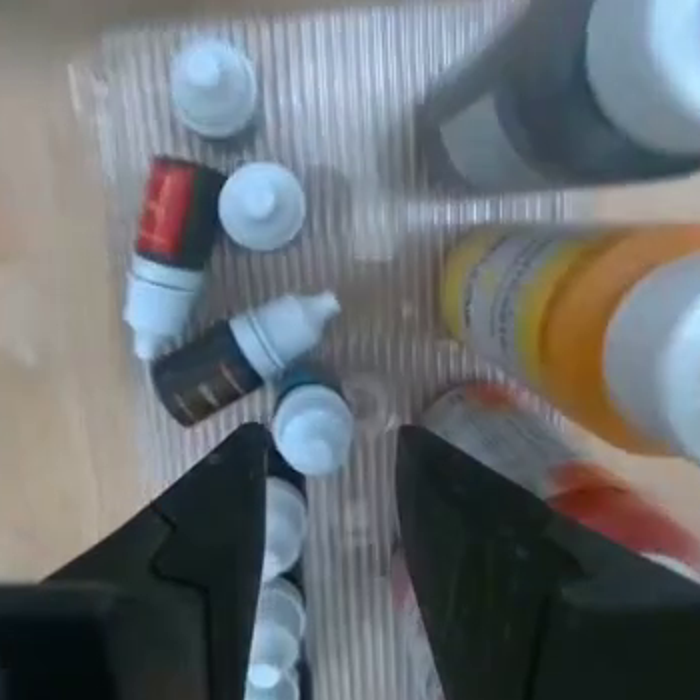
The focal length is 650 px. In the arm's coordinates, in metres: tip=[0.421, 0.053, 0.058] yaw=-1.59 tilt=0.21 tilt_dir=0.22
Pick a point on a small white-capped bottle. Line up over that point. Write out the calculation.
Small white-capped bottle: pixel (311, 419)
Going straight down, the gripper lands at: (326, 424)
Offset right in the image ≈ -0.004 m
Offset up in the image ≈ 0.001 m
Image right, in the arm's axes = (cos(yaw), sin(yaw)) = (cos(-1.59), sin(-1.59)) = (-0.019, -1.000)
Image up, in the arm's axes = (-sin(yaw), cos(yaw)) = (1.000, -0.019)
Move = offset right * image right + offset up * image up = -0.004 * (-0.019, -1.000) + 0.001 * (1.000, -0.019) = (0.001, 0.004) m
Goal = tip + move = (0.421, 0.053) + (0.001, 0.004) = (0.422, 0.057) m
Length of the move = sqrt(0.001^2 + 0.004^2) = 0.004 m
Already lined up (within 0.02 m)? 0.004 < 0.02, so yes
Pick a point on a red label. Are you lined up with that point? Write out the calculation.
Red label: pixel (167, 203)
Going straight down, the gripper lands at: (326, 424)
Offset right in the image ≈ -0.036 m
Offset up in the image ≈ 0.047 m
Image right, in the arm's axes = (cos(yaw), sin(yaw)) = (cos(-1.59), sin(-1.59)) = (-0.019, -1.000)
Image up, in the arm's axes = (-sin(yaw), cos(yaw)) = (1.000, -0.019)
Move = offset right * image right + offset up * image up = -0.036 * (-0.019, -1.000) + 0.047 * (1.000, -0.019) = (0.048, 0.035) m
Goal = tip + move = (0.421, 0.053) + (0.048, 0.035) = (0.469, 0.088) m
Length of the move = sqrt(0.048^2 + 0.035^2) = 0.059 m
Lined up (within 0.02 m)? 0.059 >= 0.02, so no
